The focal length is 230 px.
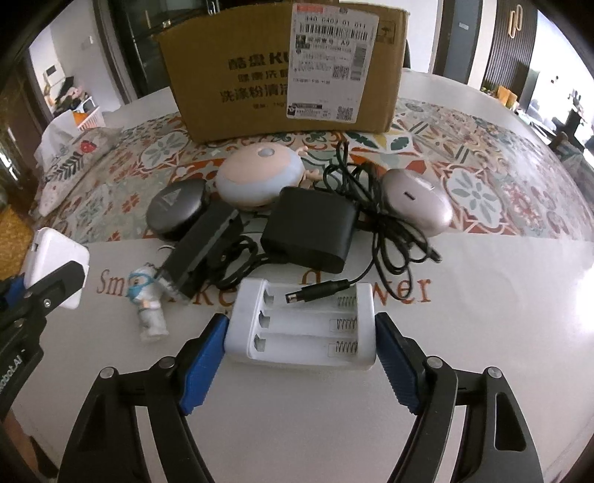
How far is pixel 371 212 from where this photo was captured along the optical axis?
139mm

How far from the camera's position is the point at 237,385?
0.116 m

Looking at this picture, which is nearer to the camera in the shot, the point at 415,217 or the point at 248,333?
the point at 248,333

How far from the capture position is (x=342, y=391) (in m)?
0.112

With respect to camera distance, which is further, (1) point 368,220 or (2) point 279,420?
(1) point 368,220

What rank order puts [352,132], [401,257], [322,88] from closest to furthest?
[401,257] < [322,88] < [352,132]

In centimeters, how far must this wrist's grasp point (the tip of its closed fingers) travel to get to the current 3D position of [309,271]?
3.4

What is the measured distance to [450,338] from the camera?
0.393 ft

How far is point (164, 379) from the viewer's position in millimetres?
60

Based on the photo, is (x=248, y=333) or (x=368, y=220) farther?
(x=368, y=220)

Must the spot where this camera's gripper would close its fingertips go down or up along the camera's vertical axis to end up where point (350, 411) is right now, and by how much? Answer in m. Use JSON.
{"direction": "down", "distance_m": 0.051}

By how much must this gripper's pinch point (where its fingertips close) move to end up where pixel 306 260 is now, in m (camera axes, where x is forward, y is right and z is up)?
(0.008, 0.002, 0.034)

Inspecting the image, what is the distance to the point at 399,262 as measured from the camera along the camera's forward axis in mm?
149

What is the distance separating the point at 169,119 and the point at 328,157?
0.320m

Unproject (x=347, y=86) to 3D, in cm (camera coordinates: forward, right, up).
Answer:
(17.6, 4.6, 16.5)

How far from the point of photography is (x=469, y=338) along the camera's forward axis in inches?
4.63

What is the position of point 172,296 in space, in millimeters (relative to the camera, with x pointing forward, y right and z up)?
(124, -79, -25)

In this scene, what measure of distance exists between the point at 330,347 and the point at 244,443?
8.0 cm

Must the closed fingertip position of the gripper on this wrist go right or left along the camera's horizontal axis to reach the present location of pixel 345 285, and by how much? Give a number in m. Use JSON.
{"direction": "right", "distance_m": 0.024}

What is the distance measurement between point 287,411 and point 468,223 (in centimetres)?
20.4

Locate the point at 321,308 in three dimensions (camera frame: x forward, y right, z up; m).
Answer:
(0.121, 0.011, -0.029)

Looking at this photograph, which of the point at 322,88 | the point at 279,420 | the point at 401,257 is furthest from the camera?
the point at 322,88

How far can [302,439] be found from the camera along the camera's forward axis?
0.323 ft

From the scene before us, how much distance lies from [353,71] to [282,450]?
0.296 m

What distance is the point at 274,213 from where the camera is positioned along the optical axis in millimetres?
141

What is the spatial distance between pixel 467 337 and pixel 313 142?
228mm

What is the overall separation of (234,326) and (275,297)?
0.029 meters
